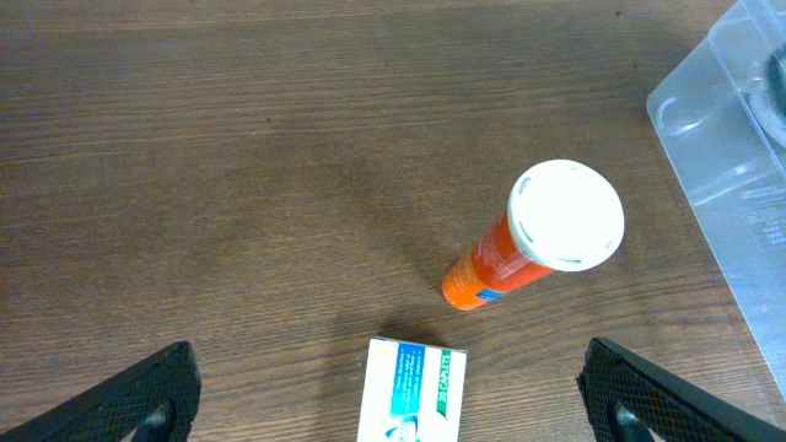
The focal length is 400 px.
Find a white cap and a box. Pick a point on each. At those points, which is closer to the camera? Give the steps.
White cap: at (566, 216), depth ≈ 11.6 cm
Box: at (413, 391), depth ≈ 19.8 cm
Depths: 11.6 < 19.8
Closer: white cap
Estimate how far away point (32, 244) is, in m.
0.240
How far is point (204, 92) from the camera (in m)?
0.283
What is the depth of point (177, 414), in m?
0.086
